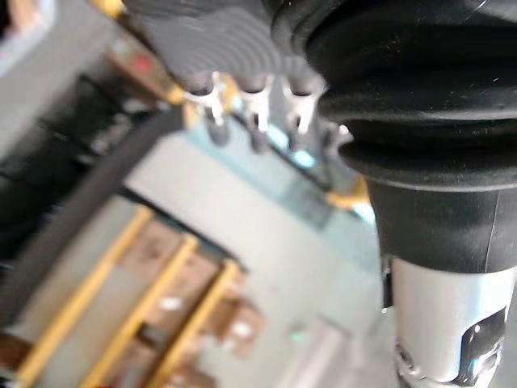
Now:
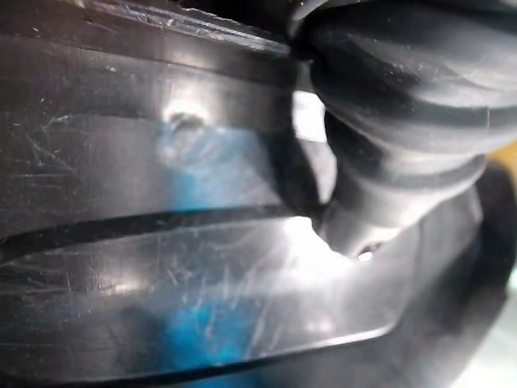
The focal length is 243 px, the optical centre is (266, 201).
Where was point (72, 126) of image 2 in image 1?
out of view
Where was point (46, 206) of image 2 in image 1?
out of view
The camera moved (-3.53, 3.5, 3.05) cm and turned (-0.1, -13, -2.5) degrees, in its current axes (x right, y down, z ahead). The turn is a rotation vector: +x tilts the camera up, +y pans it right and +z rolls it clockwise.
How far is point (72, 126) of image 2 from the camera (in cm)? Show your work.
Match in image 1: out of view, so can't triangulate
Depth ≈ 7.5 cm
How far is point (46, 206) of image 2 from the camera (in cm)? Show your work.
Match in image 1: out of view, so can't triangulate
Depth ≈ 7.7 cm
